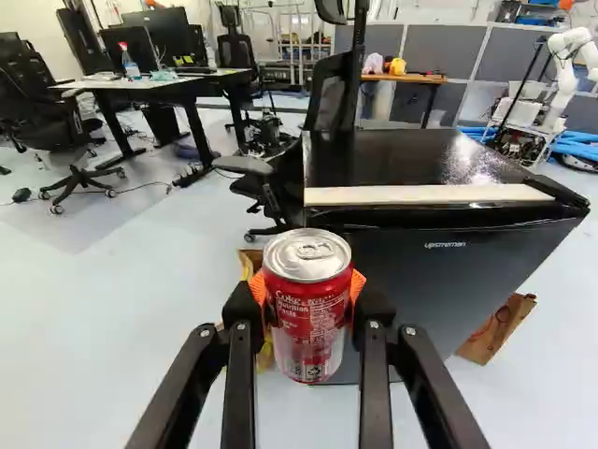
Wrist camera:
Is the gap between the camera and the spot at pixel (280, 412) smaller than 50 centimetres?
Nope
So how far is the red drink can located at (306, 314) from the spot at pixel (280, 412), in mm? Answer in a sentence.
The estimated distance from the spot at pixel (280, 412) to the red drink can located at (306, 314) is 887 millimetres.
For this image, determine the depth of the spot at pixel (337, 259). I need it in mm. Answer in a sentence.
The range from the camera to the spot at pixel (337, 259) is 136 millimetres.
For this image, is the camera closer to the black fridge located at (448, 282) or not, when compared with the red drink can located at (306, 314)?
Nope
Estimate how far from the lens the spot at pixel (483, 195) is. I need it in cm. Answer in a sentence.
From the lens, the spot at pixel (483, 195) is about 38.3 centimetres away.
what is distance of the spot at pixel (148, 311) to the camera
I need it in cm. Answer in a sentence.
From the viewpoint of this photo, the spot at pixel (148, 311) is 109.5 centimetres away.
